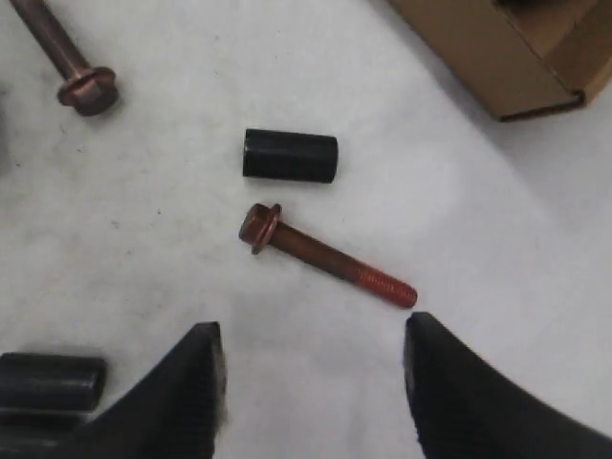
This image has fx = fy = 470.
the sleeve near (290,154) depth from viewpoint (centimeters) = 18.2
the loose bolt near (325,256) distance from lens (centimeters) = 19.0
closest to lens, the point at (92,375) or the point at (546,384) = point at (92,375)
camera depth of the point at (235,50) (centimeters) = 20.0
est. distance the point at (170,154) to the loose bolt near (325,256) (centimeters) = 7.8
